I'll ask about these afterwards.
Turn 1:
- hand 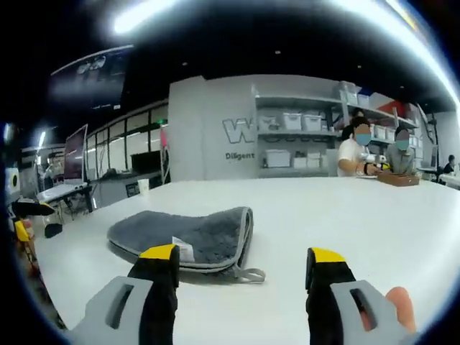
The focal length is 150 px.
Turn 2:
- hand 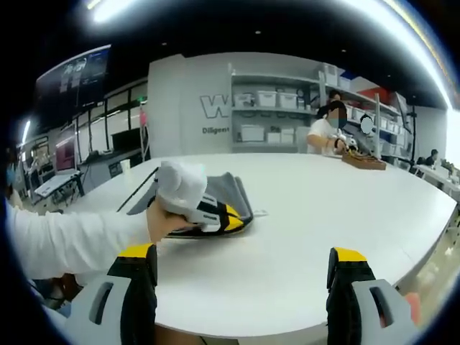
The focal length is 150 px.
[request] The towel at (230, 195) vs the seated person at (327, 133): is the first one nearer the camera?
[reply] Yes
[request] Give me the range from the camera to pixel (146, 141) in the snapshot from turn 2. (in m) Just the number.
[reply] 2.49
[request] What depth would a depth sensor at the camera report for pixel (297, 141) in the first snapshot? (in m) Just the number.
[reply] 2.64
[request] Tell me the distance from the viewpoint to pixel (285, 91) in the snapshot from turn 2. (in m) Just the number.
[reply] 2.52
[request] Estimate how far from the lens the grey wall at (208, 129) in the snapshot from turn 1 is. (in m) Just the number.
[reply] 2.76
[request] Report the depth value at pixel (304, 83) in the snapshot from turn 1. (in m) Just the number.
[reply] 2.43
